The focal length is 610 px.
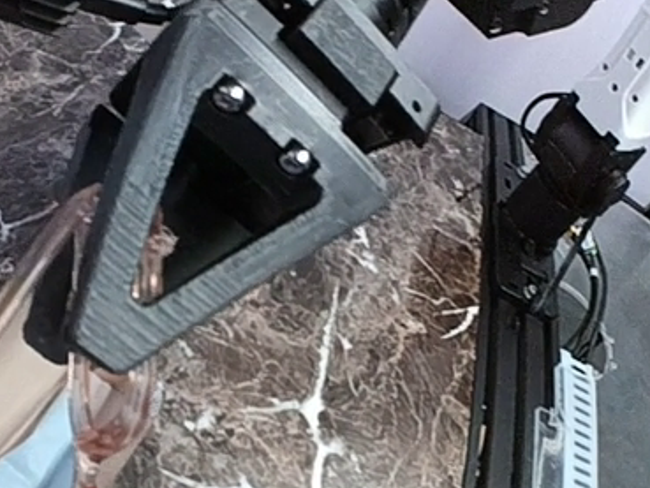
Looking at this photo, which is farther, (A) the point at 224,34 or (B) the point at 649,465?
(B) the point at 649,465

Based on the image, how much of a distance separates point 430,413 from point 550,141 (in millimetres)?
246

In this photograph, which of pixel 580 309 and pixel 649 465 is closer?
pixel 649 465

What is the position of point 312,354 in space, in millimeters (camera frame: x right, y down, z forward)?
(-7, 69, 376)

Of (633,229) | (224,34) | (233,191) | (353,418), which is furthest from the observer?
(633,229)

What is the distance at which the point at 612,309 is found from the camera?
561 mm

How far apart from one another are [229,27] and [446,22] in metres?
0.603

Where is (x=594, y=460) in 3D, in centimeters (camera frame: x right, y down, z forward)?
(21.5, 16.1, 42.1)

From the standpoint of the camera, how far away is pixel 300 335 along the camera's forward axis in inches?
14.99

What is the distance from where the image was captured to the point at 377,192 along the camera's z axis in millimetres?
145

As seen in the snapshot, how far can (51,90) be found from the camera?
42.9 centimetres

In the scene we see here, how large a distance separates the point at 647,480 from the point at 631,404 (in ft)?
0.238

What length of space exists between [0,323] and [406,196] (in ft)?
1.187

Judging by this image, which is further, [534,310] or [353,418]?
[534,310]

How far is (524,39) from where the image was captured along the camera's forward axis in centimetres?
66.4

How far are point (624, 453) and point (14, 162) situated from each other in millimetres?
518

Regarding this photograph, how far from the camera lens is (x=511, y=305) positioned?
492mm

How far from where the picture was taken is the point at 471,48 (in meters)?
0.687

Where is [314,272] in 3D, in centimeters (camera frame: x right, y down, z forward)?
(-0.7, 2.0, 42.1)

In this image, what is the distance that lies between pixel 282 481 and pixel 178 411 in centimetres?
6.9

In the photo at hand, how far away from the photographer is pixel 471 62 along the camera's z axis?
70.0cm

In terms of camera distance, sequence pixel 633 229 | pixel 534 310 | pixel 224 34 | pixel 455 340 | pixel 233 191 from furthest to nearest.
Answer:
pixel 633 229, pixel 534 310, pixel 455 340, pixel 233 191, pixel 224 34

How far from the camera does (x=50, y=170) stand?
37.9cm
